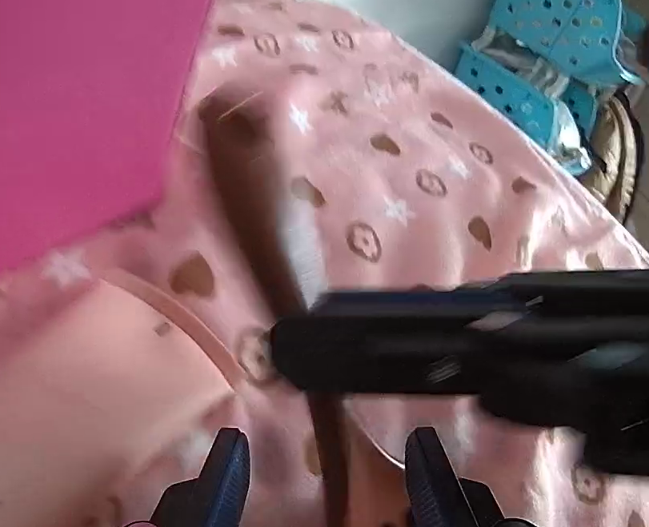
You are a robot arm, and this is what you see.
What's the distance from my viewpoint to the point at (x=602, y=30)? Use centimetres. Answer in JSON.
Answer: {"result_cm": 60.8}
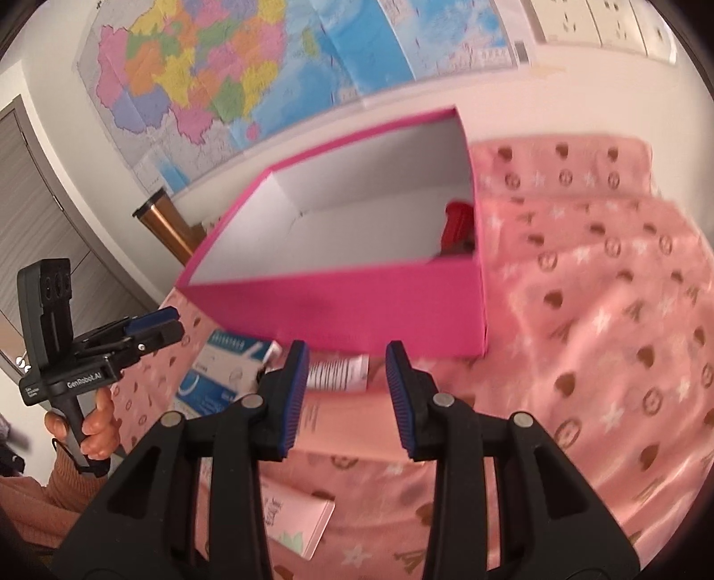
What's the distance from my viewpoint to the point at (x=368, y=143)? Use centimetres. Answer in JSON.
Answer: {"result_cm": 31.9}
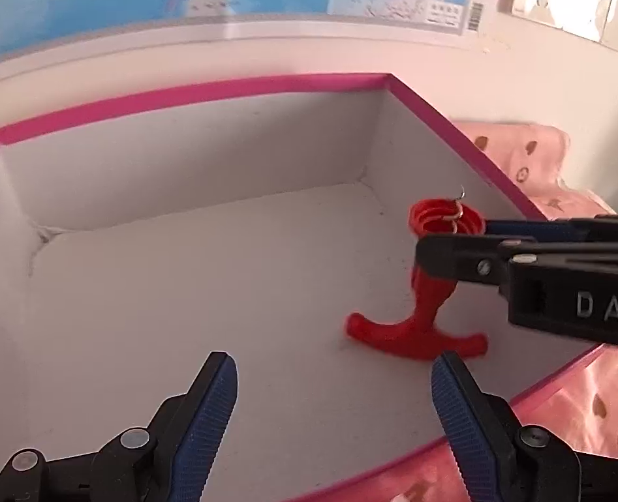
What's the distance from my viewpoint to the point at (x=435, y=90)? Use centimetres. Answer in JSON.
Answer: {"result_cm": 34.6}
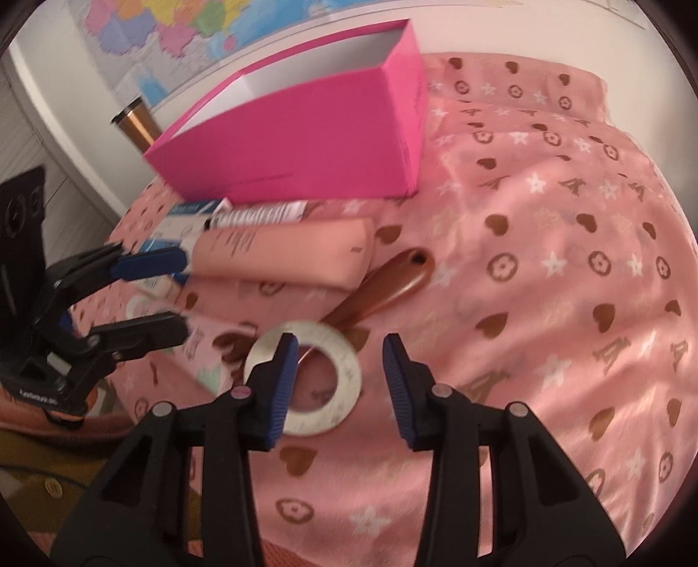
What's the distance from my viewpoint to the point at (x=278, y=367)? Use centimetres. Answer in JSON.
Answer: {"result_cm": 9.4}
